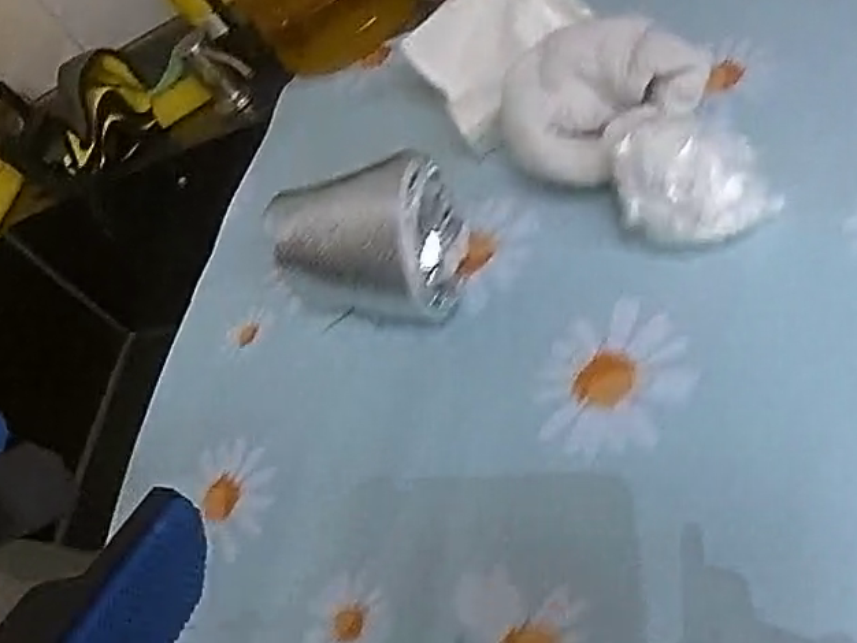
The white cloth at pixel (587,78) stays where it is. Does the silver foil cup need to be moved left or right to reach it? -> right
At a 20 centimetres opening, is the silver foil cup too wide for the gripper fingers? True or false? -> false
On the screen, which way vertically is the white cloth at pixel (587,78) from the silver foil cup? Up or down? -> up
